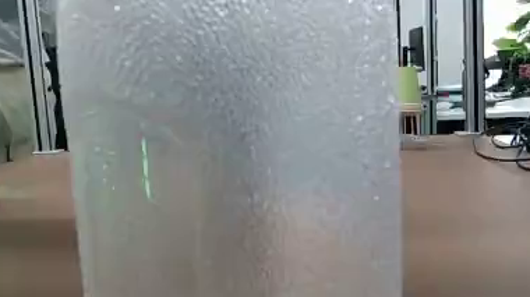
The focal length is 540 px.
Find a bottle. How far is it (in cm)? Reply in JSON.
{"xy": [228, 27], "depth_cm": 11.3}
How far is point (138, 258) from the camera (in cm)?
12.3
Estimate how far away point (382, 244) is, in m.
0.138
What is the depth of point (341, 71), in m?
0.123
